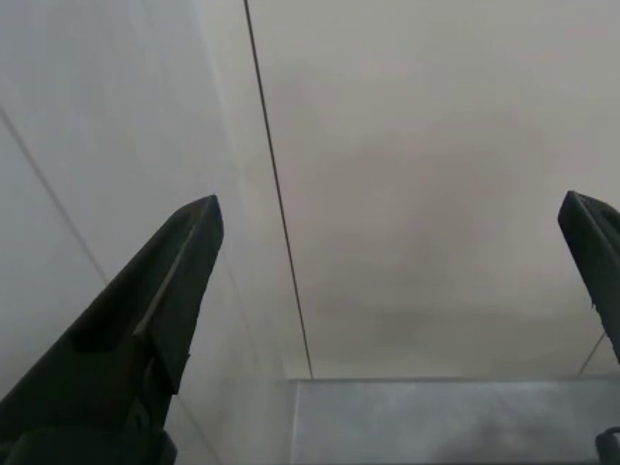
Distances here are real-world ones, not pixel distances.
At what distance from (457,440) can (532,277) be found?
0.320 metres

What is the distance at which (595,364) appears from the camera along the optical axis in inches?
26.28

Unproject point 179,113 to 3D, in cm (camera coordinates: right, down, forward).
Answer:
(-8.3, -7.7, 30.5)

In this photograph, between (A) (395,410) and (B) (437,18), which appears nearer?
(B) (437,18)

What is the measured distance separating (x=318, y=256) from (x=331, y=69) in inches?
8.63

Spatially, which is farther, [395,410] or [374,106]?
[395,410]

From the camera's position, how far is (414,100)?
37.7 cm

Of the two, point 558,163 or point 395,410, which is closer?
point 558,163

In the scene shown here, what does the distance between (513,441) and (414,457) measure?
15.9 cm

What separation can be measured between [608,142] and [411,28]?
0.713 ft

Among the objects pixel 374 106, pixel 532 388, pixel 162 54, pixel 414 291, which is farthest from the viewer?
pixel 532 388

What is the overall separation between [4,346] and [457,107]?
13.57 inches

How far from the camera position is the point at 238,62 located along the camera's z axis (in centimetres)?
36.3

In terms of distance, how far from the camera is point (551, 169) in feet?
1.364

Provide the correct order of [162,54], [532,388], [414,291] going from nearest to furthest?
[162,54], [414,291], [532,388]

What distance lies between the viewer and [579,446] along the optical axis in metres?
0.668

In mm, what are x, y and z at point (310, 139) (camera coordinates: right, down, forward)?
(1, -83, 409)

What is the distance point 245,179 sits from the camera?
44.4cm

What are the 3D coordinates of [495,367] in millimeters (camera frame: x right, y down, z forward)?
(292, 213, 694)

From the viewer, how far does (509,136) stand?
395 mm

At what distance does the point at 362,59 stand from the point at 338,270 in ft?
0.830

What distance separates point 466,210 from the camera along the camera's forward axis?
1.498 feet

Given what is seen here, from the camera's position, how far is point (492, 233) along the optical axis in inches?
18.84
